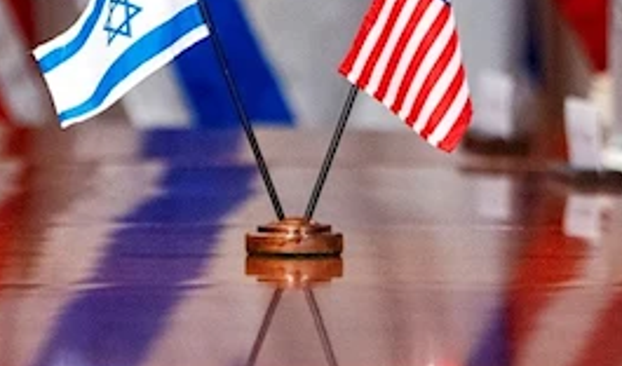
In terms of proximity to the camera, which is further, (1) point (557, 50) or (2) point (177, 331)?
(1) point (557, 50)

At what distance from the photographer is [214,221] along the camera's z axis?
521 centimetres

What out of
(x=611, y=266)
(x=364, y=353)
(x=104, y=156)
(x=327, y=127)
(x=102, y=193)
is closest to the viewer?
(x=364, y=353)

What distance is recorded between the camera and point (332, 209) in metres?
5.50

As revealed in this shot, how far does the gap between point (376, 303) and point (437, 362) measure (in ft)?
1.85

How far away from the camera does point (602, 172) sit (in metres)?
6.11

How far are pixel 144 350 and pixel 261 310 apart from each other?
0.38 m

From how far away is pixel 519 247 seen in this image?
479 centimetres

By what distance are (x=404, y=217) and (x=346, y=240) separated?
1.79 feet

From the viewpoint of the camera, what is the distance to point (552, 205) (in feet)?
18.6

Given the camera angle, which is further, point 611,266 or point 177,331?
point 611,266

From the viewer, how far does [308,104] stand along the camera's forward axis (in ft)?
33.1

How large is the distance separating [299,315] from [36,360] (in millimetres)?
454

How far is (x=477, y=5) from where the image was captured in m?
10.1

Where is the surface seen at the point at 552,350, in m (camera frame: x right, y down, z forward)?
(0.17, 0.12, 3.44)

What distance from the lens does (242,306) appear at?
384cm

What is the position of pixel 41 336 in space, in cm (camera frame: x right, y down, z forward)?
(-19, 11, 352)

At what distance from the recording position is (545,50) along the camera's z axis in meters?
10.5

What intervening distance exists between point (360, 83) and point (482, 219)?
807mm

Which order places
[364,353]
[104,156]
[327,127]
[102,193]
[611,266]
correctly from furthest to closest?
[327,127]
[104,156]
[102,193]
[611,266]
[364,353]

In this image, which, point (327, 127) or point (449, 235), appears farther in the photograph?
point (327, 127)

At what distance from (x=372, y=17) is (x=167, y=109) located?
5.65 meters

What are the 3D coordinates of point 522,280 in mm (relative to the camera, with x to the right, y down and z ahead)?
(182, 84, 4245)
